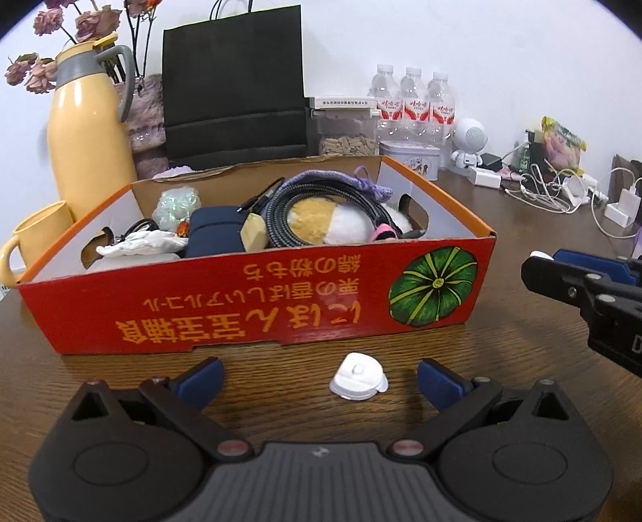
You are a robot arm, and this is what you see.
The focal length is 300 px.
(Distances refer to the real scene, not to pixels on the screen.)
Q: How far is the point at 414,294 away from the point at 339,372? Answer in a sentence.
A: My estimate is 2.5 inches.
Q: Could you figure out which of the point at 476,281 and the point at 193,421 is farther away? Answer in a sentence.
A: The point at 476,281, it's more distant.
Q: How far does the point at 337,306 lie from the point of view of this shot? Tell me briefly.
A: Estimated at 6.7 inches.
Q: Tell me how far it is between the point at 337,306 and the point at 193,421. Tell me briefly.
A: 4.4 inches
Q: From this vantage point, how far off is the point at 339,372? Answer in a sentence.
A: The depth is 6.2 inches.
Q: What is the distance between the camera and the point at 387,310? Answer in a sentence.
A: It's 6.9 inches away.
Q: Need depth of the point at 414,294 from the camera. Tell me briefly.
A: 6.7 inches from the camera.
